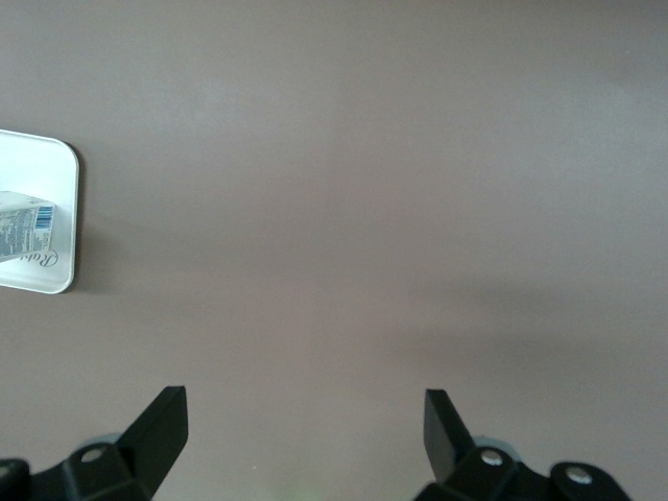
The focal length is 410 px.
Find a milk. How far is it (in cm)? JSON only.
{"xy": [23, 235], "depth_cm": 52.9}
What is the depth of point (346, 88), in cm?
52.2
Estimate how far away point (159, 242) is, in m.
0.57
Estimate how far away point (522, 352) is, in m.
0.58
